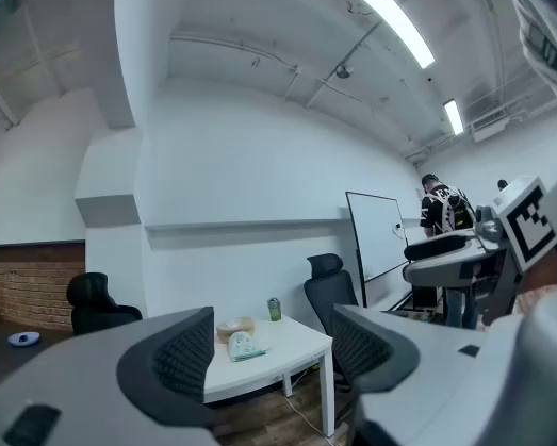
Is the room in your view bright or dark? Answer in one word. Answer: Bright
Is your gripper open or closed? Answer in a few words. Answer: It is open.
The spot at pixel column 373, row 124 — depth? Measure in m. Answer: Roughly 2.30 m.
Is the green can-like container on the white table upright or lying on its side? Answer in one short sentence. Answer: It is standing upright.
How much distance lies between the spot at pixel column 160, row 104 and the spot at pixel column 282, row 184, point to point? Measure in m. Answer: Roughly 1.33 m.
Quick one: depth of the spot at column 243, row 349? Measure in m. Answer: Roughly 0.60 m.
